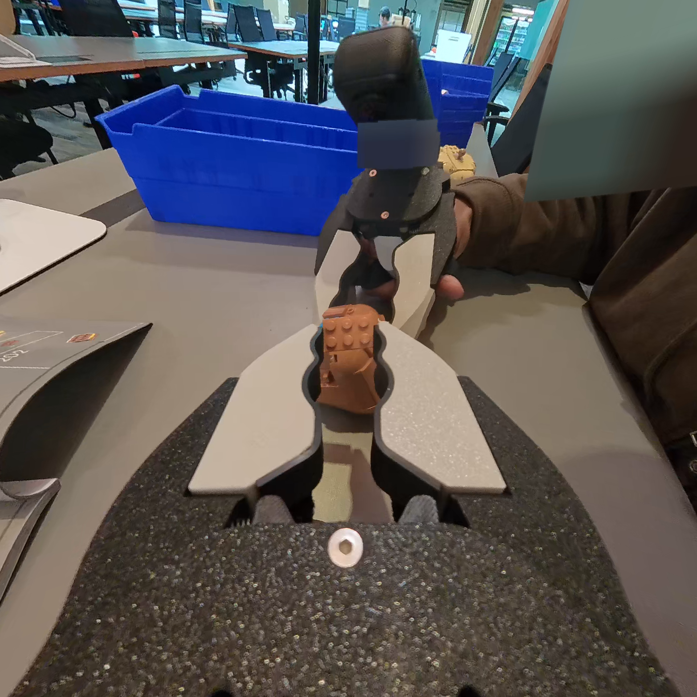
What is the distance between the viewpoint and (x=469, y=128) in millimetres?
756

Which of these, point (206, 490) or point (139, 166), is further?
point (139, 166)

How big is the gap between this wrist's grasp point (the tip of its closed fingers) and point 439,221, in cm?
11.5

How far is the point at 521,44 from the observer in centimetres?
427.3

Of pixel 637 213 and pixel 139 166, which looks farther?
pixel 139 166

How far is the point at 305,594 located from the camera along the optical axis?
0.146ft

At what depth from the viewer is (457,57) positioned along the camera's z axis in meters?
4.512

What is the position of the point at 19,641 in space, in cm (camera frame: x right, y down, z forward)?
(-13.8, 12.3, 12.3)

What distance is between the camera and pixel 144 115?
34.4 centimetres

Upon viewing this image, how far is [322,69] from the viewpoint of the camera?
3.769 meters

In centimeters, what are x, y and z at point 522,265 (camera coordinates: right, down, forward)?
(20.7, -9.8, 34.8)

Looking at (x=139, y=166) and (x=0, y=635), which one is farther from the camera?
(x=139, y=166)

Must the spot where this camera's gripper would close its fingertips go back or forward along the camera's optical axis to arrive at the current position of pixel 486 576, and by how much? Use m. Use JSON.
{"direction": "back", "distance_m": 0.098}

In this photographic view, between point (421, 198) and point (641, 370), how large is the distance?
0.241 metres

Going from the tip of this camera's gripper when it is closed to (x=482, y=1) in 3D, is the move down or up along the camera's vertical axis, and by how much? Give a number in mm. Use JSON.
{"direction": "up", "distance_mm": 4999}

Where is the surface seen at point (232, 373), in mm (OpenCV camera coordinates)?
(-89, 19, 225)

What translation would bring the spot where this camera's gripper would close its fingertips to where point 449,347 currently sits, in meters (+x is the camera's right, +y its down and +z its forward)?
(0.095, 0.008, 0.128)

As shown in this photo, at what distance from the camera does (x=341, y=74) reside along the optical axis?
0.492ft

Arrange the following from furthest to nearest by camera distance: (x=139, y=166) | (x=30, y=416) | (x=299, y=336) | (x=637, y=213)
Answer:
(x=139, y=166)
(x=637, y=213)
(x=30, y=416)
(x=299, y=336)

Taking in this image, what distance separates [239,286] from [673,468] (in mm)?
391

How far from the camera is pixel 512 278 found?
0.365 meters

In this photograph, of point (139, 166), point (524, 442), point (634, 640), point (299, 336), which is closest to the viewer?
point (634, 640)

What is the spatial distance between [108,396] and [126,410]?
0.019 m

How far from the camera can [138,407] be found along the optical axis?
19.7cm

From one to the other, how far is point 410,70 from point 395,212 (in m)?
0.076

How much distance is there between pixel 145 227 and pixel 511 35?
654.3 cm

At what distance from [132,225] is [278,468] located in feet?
1.332
